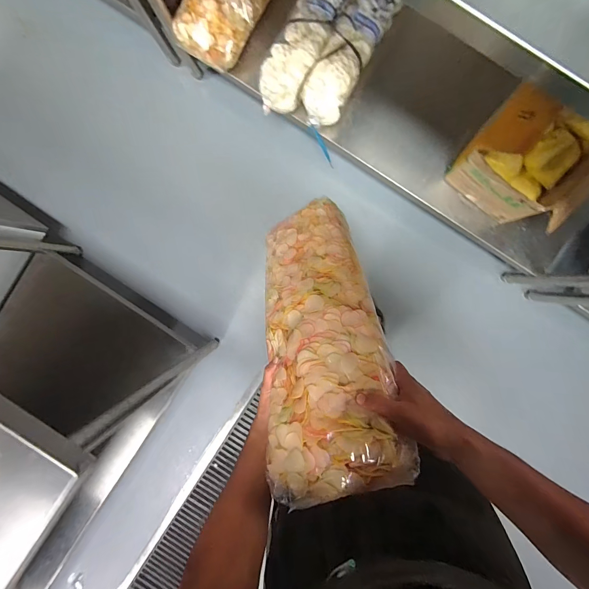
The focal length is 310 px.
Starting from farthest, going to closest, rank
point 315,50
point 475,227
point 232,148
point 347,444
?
point 232,148
point 475,227
point 315,50
point 347,444

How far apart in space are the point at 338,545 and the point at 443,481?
19.4cm

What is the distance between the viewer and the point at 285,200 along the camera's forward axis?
59.13 inches

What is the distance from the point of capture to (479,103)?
0.894m

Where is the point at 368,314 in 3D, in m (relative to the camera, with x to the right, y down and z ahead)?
(0.116, 0.032, 0.485)

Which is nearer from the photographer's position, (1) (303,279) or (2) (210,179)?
(1) (303,279)

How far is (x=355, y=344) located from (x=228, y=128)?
4.496 feet

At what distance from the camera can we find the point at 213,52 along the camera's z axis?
3.088ft

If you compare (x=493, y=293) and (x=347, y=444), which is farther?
(x=493, y=293)

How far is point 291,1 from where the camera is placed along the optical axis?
1000 mm

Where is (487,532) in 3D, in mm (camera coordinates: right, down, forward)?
(287, 354, 464)

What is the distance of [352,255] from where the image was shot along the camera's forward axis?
1.888 ft

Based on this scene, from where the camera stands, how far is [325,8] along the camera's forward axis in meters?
0.882

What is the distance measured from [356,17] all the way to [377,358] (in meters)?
0.981

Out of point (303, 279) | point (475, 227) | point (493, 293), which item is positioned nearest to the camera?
point (303, 279)

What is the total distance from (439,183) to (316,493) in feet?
3.190

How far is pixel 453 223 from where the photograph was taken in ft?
3.576

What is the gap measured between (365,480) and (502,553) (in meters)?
0.284

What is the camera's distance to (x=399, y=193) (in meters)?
1.105

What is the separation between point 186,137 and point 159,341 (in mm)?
995

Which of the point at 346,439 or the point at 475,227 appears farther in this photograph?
the point at 475,227

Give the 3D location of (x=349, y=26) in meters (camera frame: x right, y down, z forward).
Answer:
(0.156, -0.757, 0.872)

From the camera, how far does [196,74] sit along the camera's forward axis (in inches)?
46.81
